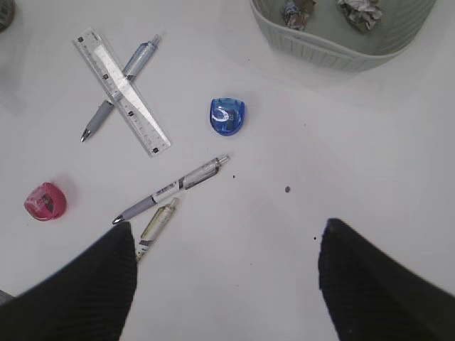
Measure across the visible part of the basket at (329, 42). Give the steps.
Real size ≈ 12.7 cm
Opposite edges: (265, 35), (415, 35)
Size in pixels = 415 - 265 = 150 px
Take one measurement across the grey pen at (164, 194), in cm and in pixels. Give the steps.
Real size ≈ 15.0 cm
Opposite edges: (114, 223), (229, 158)
Size in pixels = sqrt((229 - 114)^2 + (223 - 158)^2) = 132 px
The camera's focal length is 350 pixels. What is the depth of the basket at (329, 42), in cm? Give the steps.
Distance = focal length * real size / size in pixels = 350 * 12.7 / 150 = 29.6 cm
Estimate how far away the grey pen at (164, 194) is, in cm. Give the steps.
Distance = focal length * real size / size in pixels = 350 * 15.0 / 132 = 39.8 cm
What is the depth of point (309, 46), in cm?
30.3
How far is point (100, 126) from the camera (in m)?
0.409
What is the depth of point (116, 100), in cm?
40.2
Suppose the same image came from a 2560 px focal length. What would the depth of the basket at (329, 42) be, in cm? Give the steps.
Distance = focal length * real size / size in pixels = 2560 * 12.7 / 150 = 216.7 cm
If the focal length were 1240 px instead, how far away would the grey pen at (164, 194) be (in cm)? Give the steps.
Distance = focal length * real size / size in pixels = 1240 * 15.0 / 132 = 140.9 cm
